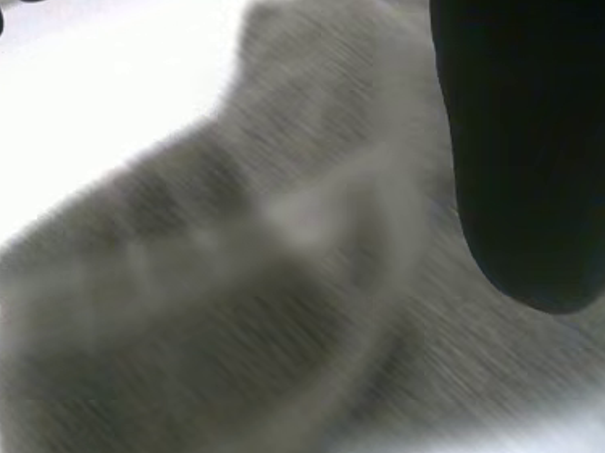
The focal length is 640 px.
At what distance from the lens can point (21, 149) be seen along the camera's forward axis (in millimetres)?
376

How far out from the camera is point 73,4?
59.6cm

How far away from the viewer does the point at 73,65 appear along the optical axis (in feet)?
1.53

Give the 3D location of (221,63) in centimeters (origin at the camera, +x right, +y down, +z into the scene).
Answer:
(-5.4, -10.9, 41.4)

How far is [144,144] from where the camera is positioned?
1.152ft

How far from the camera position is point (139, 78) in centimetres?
42.1

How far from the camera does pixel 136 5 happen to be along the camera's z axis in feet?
1.79

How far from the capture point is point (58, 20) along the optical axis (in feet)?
1.86

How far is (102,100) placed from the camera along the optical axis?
406mm

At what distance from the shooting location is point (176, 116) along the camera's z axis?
36.9cm
